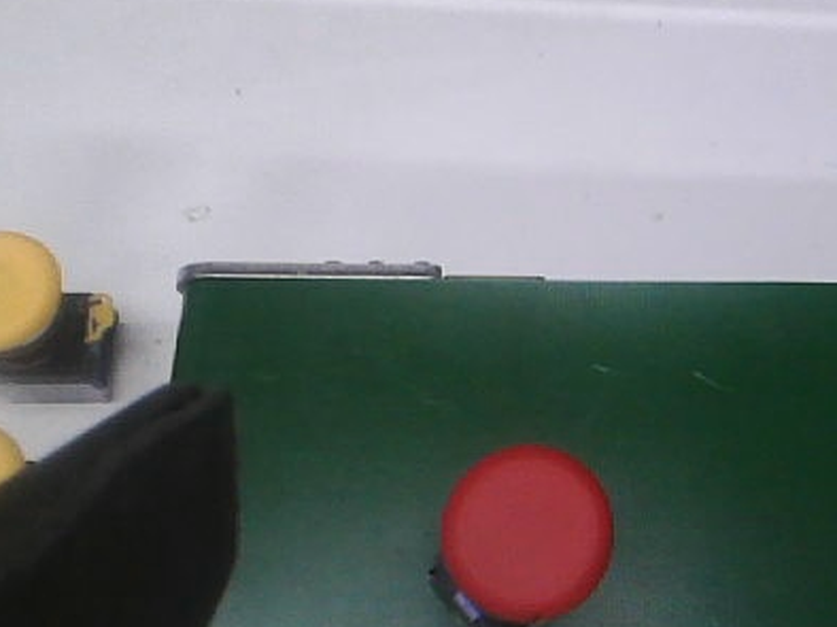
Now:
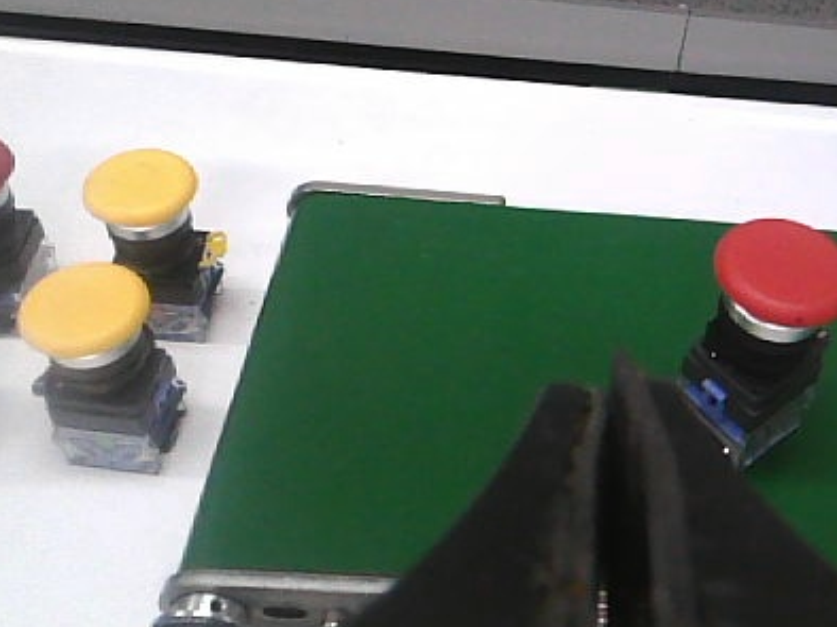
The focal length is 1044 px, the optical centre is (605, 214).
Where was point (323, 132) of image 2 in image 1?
[214, 76]
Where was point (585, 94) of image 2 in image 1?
out of view
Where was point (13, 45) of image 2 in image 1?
out of view
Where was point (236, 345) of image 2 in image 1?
hidden
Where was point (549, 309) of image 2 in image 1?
[500, 427]
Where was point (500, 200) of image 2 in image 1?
[434, 266]
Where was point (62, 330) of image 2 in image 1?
out of view
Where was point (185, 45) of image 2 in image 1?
out of view
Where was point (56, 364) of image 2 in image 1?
out of view
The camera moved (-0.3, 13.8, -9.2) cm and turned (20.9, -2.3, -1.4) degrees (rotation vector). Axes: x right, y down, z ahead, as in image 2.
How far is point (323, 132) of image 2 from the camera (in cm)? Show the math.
Same point in image 1: (214, 76)
Lens distortion: small
With the camera's turn undone = (214, 76) rotated by (-20.9, 2.3, 1.4) degrees = (254, 452)
Parallax in y = 452 − 132 = 320 px
Pixels from centre = 452 − 214 = 238 px
Depth = (focal length × move down − pixels from centre × move ahead) / parallax = (1044 × 13.8 − 238 × (-9.2)) / 320 = (14407.2 − (-2189.6)) / 320 = 16596.8 / 320 = 51.9 cm
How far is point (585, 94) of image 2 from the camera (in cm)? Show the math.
Same point in image 1: out of view, so can't triangulate
Depth ≈ 56.2 cm
